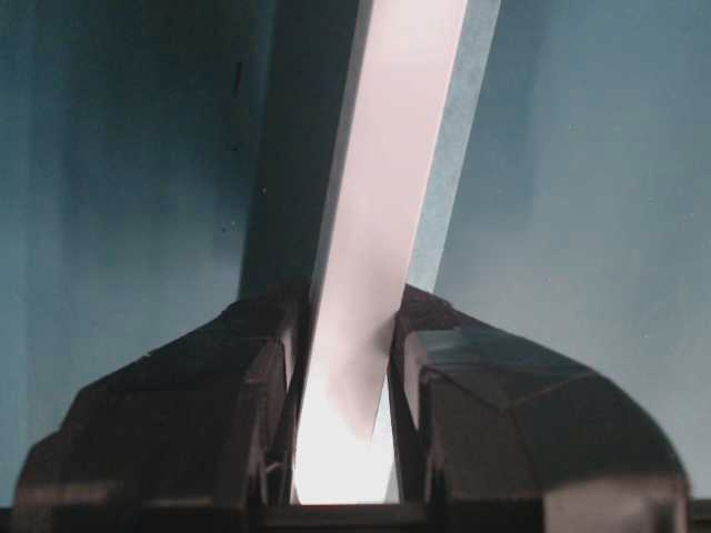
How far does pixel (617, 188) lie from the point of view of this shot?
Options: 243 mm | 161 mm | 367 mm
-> 161 mm
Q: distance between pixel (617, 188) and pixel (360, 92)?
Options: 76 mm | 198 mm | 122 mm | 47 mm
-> 76 mm
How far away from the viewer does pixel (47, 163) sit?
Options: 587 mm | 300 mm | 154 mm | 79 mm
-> 154 mm
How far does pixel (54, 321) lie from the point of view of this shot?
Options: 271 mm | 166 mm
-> 166 mm
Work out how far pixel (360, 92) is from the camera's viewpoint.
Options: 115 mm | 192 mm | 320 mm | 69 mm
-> 115 mm
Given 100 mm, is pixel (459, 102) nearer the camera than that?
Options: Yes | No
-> No
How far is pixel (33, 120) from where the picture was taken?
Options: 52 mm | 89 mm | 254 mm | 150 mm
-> 150 mm
